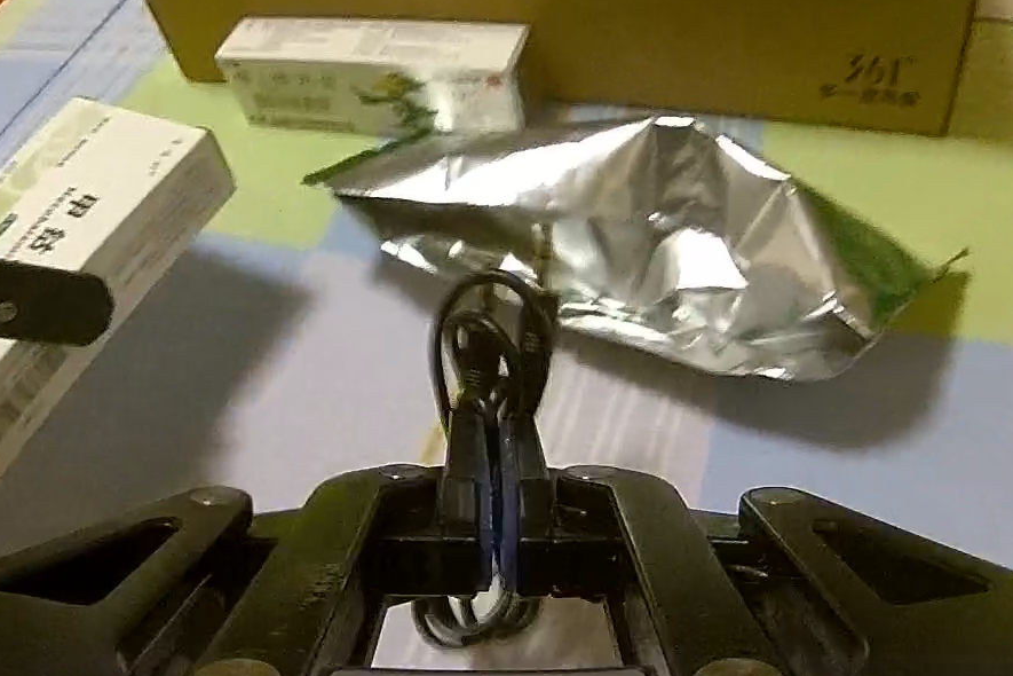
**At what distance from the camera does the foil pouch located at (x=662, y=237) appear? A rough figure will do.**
Approximately 23cm.

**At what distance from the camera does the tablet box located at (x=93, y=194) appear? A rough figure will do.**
Approximately 23cm.

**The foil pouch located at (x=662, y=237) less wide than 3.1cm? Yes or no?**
No.

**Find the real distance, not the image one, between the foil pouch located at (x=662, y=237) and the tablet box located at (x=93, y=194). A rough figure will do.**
Approximately 16cm.

